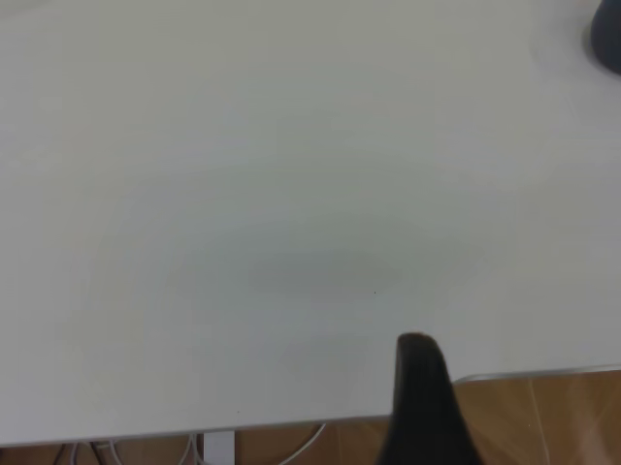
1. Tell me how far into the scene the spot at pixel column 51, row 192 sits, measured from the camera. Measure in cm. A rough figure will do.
54
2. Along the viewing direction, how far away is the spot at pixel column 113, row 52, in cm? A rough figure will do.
61
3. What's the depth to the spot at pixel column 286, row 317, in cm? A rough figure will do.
48
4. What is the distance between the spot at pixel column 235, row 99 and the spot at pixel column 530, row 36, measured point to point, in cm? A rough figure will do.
30
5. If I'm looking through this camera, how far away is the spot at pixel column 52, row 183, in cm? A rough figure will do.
54
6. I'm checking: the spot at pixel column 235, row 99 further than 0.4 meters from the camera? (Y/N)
Y
